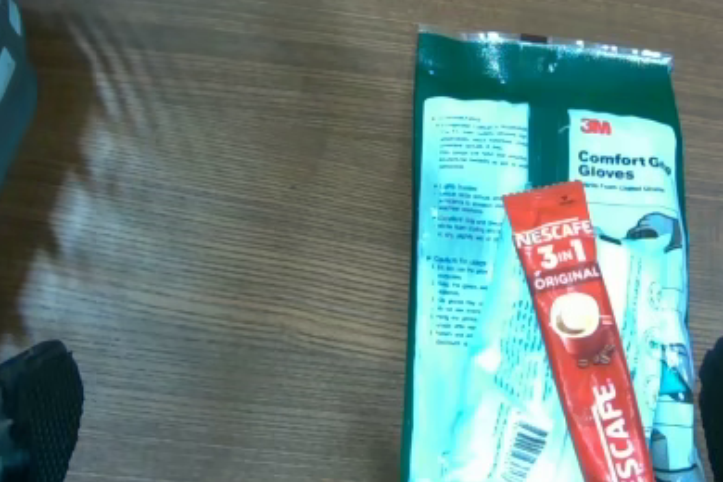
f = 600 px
Q: How far from the tips of my gripper is the red-orange plastic packet at column 547, row 212?
A. 156 mm
B. 293 mm
A: A
